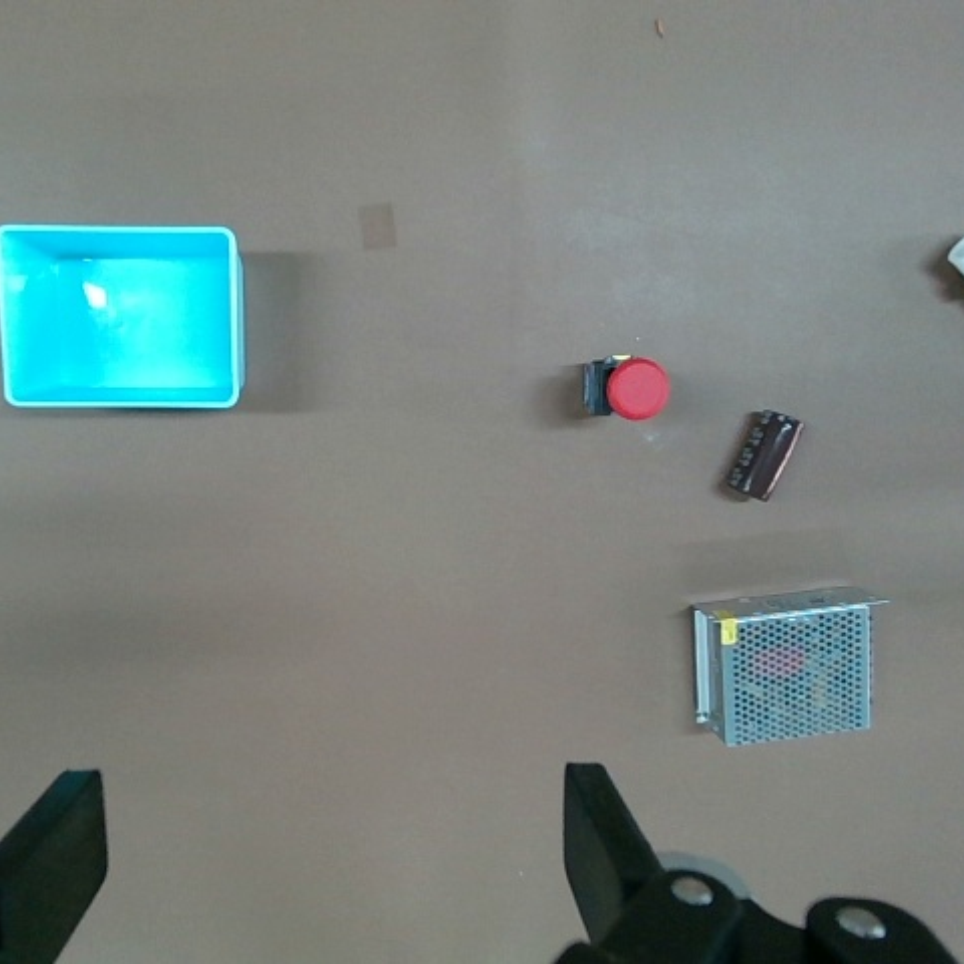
fingertips—the red button distance? Reply in plain English.

The fingertips are 38.0 cm from the red button.

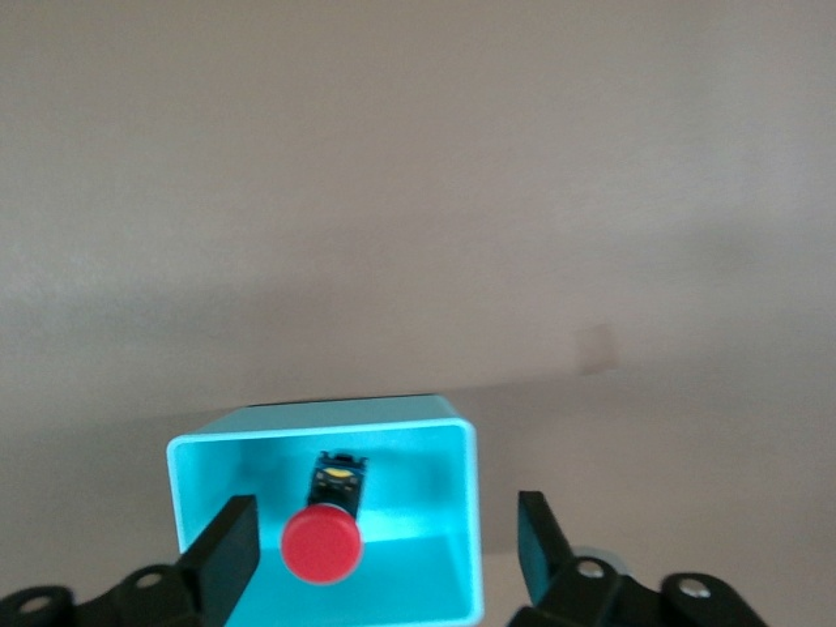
fingertips—the red button distance? Reply in plain English.

The fingertips are 8.4 cm from the red button.

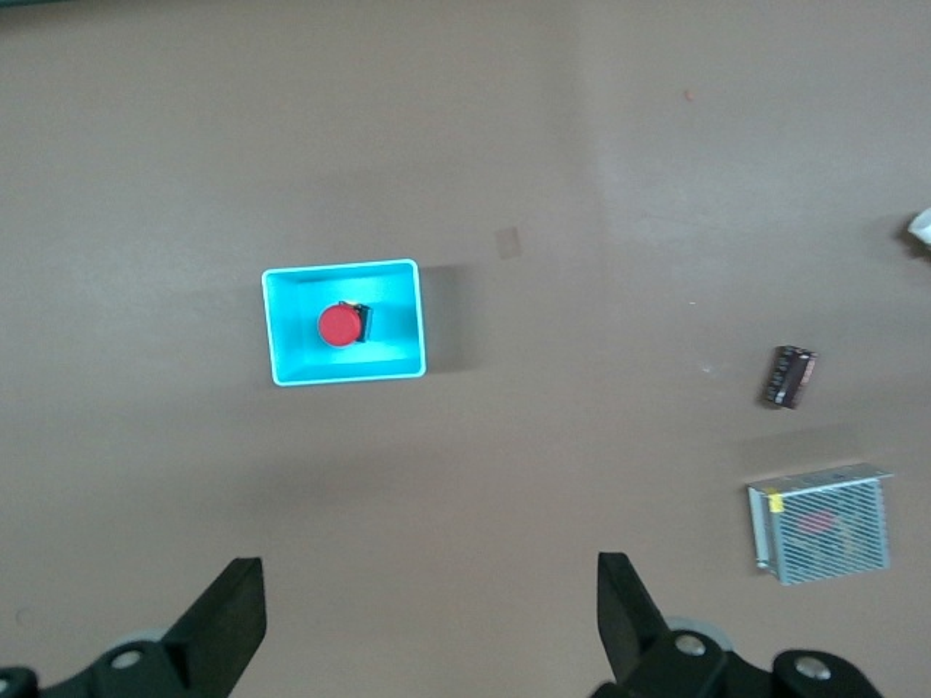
fingertips—the red button near (341,323) distance? Reply in plain English.

The fingertips are 32.6 cm from the red button near (341,323).

